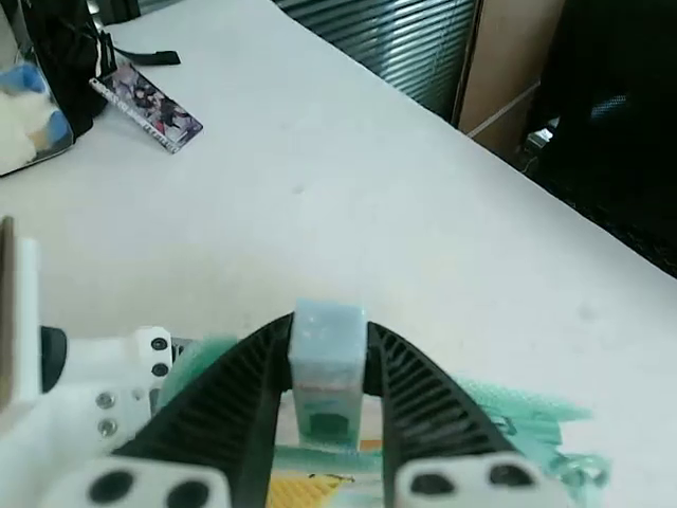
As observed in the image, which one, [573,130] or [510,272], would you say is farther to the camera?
[573,130]

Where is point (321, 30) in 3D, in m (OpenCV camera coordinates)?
(-0.050, -0.393, 0.839)

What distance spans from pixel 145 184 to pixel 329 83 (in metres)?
0.245

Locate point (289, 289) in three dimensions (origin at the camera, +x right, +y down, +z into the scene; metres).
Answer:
(-0.049, 0.028, 0.386)

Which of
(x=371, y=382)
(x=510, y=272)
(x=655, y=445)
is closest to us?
(x=371, y=382)

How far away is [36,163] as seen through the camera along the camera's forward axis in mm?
443

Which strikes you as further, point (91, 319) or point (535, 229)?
point (535, 229)

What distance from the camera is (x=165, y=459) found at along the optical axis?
0.078m

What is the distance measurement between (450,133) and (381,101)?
0.292ft

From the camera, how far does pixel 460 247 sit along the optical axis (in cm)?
43.1

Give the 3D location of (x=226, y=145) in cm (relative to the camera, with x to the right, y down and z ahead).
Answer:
(-12.4, -11.0, 48.2)

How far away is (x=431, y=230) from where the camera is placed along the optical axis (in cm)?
44.0

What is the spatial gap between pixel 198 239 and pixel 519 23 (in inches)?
38.27

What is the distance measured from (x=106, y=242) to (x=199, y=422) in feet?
1.169

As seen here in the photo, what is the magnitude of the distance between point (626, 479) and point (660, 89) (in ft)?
1.266

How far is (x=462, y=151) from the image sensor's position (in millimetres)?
509

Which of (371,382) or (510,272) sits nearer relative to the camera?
(371,382)

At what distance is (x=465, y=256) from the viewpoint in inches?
16.74

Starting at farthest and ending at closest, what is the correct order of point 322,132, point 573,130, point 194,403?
1. point 573,130
2. point 322,132
3. point 194,403

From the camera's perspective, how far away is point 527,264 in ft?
1.401

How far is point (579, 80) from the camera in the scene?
0.585 meters

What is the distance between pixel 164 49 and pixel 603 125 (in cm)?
53.7

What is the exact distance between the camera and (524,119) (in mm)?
1402
